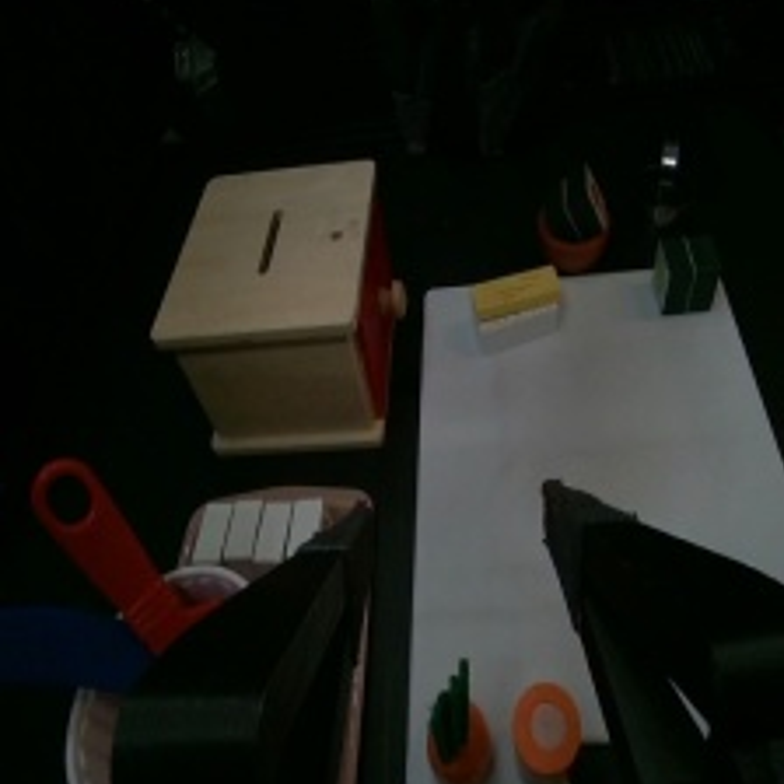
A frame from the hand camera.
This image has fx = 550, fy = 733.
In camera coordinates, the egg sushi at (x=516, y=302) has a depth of 40 centimetres.
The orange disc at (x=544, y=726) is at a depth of 27 centimetres.
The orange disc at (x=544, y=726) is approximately 3 centimetres in width.
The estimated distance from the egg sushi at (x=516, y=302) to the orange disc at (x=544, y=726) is 22 centimetres.
